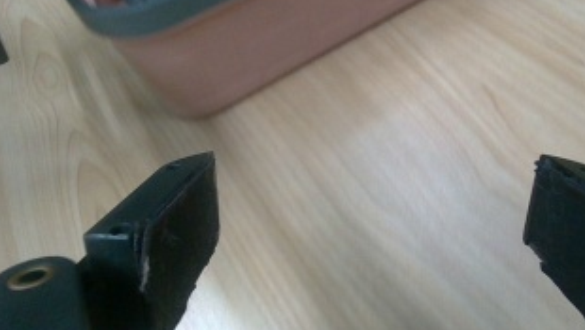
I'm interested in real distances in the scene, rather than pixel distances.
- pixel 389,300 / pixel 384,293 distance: 0.004 metres
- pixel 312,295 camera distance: 0.191 metres
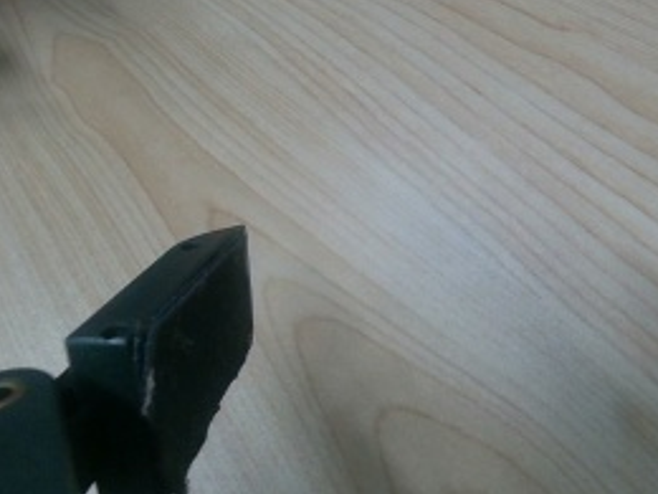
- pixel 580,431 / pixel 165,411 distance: 0.079 metres
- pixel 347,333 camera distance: 0.129 metres
